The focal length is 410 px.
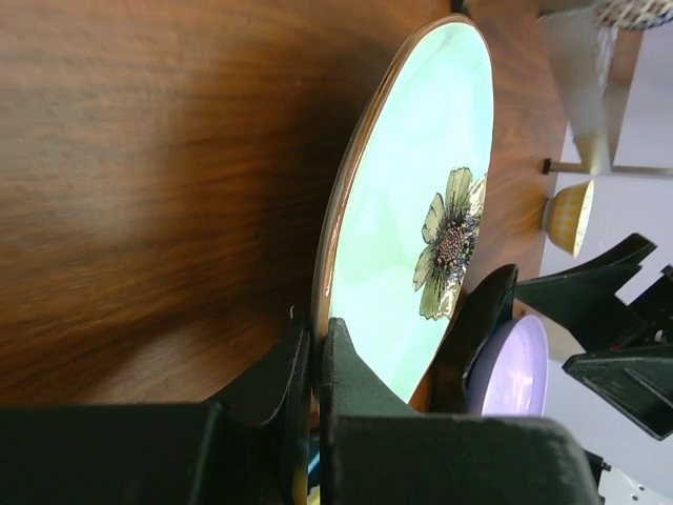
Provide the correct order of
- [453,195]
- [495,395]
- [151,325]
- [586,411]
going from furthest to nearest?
[586,411] → [495,395] → [453,195] → [151,325]

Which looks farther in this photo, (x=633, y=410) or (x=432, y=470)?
(x=633, y=410)

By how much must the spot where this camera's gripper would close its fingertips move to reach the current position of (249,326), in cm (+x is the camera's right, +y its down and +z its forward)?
(-3.2, 0.6, 2.7)

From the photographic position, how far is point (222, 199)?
0.492ft

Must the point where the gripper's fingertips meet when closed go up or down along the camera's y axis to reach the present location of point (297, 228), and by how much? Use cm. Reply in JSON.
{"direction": "up", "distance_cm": 3.7}

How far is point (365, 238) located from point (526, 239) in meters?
0.479

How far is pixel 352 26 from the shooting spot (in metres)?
0.187

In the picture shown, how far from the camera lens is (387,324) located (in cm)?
21.9

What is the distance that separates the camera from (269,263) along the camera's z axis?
0.579 ft

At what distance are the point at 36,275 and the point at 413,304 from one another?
0.185 m

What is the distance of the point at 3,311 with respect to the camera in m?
0.103

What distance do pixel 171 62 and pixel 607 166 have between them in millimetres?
534

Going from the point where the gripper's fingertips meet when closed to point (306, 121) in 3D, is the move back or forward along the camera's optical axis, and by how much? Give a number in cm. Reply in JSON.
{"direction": "forward", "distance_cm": 2.8}

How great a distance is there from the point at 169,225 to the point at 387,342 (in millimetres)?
132

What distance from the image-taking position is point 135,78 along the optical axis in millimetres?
117

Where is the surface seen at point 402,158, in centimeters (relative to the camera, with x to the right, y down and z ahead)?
(2.7, -4.4, 18.5)

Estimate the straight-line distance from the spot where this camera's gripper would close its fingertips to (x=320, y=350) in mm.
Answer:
42

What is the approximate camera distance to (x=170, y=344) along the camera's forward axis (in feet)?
0.477

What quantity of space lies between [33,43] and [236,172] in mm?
68

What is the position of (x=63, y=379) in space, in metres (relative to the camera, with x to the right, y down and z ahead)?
(-0.082, 0.036, 0.118)

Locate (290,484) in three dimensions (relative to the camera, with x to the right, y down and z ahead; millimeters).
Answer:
(-8, 36, 64)

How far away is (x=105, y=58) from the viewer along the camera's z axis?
109 millimetres

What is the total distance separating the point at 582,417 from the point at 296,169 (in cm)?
85.6

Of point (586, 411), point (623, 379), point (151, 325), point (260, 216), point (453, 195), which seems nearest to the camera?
point (151, 325)

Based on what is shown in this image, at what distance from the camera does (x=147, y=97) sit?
0.395 ft

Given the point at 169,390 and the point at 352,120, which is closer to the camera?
the point at 169,390

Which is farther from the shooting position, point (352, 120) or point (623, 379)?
point (623, 379)
